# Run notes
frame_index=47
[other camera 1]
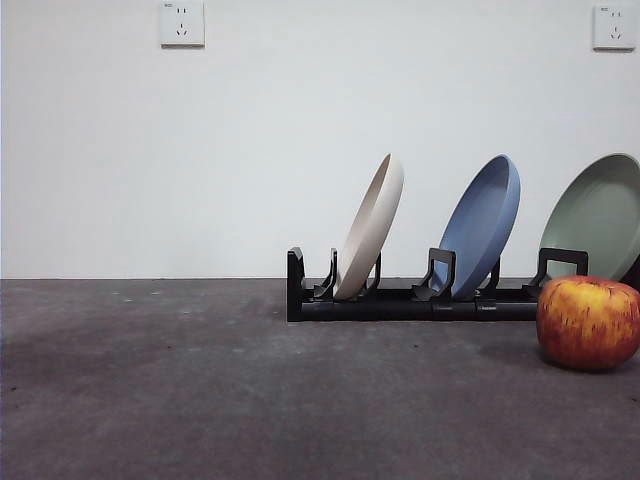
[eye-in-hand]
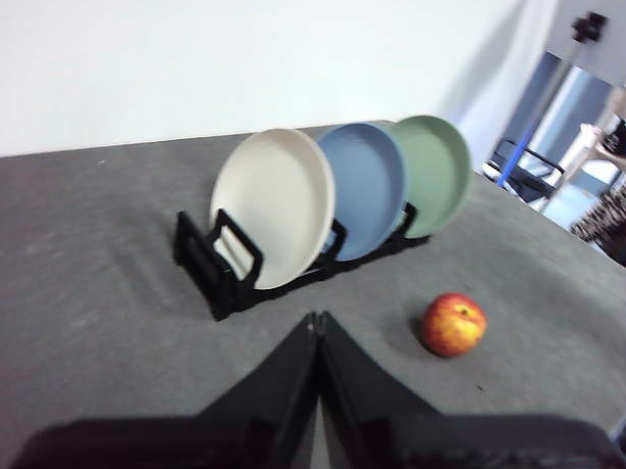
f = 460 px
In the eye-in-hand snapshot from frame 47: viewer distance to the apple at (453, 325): 0.553 m
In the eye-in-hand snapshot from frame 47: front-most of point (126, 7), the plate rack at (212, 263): the plate rack at (212, 263)
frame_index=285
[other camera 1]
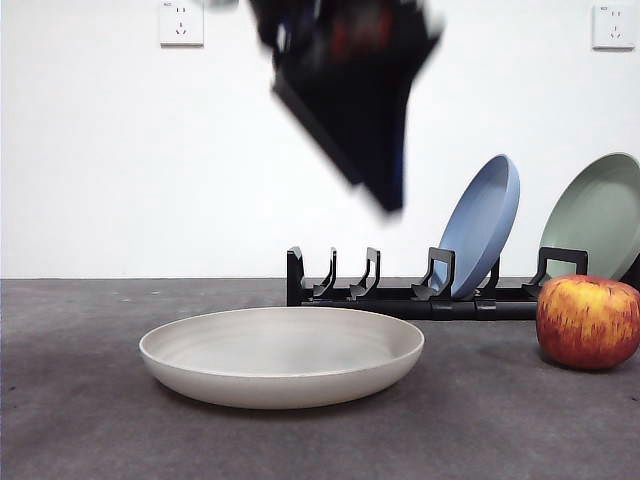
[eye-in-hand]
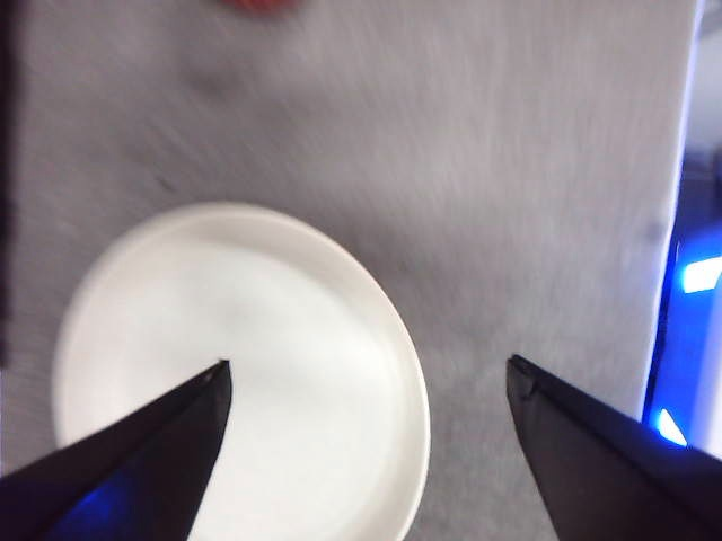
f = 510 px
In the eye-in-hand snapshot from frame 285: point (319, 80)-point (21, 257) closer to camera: point (319, 80)
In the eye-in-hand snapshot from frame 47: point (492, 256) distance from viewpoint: 0.802 m
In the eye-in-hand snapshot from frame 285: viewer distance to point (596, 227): 0.229 m
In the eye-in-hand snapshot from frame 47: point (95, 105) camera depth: 0.736 m
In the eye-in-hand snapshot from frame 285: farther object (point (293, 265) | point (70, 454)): point (293, 265)
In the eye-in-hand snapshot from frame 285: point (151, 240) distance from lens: 0.266 m
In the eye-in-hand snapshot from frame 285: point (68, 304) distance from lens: 0.304 m
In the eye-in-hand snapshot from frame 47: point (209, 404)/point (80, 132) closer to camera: point (209, 404)
